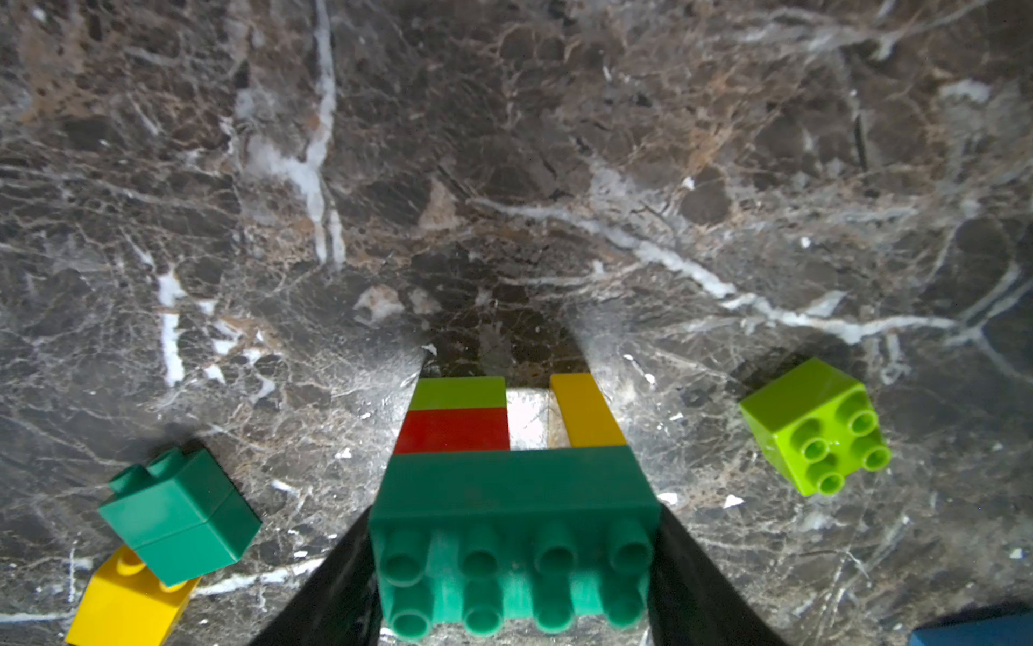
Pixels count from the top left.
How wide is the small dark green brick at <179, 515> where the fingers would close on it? about 2.5 cm
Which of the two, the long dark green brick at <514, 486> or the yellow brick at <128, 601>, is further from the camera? the yellow brick
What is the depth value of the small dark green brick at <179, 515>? about 12.6 cm
